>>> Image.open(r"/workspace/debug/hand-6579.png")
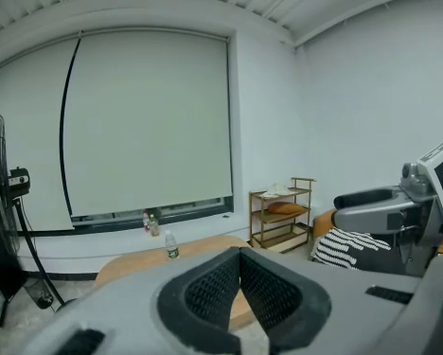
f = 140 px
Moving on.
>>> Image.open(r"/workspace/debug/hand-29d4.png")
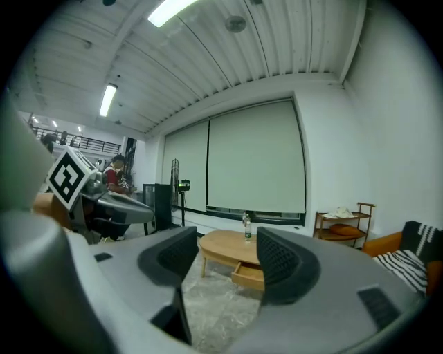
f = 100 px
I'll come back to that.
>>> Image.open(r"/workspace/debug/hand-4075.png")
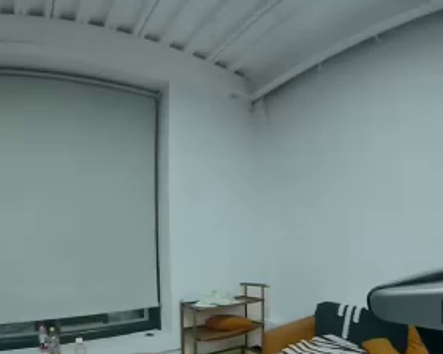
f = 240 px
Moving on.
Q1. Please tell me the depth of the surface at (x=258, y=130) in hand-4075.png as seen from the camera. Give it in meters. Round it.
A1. 2.7

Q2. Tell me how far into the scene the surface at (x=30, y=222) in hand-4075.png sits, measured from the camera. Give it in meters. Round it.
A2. 1.4

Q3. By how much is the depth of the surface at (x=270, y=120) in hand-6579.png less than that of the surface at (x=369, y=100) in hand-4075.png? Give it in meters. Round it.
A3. 0.3

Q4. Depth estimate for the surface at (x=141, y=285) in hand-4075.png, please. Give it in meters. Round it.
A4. 1.7

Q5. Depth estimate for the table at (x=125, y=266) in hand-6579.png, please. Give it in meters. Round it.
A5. 0.7

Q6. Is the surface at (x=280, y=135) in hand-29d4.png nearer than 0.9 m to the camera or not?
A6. No

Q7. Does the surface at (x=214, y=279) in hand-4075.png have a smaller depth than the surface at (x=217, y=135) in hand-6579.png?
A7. No

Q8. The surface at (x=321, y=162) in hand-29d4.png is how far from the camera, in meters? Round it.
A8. 1.1

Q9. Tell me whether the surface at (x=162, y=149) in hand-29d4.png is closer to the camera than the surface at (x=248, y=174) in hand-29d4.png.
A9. No

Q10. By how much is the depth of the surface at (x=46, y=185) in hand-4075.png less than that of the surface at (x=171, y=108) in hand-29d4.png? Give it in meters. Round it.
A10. 0.7

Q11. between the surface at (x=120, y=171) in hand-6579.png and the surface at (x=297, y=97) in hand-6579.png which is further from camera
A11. surface at (x=297, y=97) in hand-6579.png

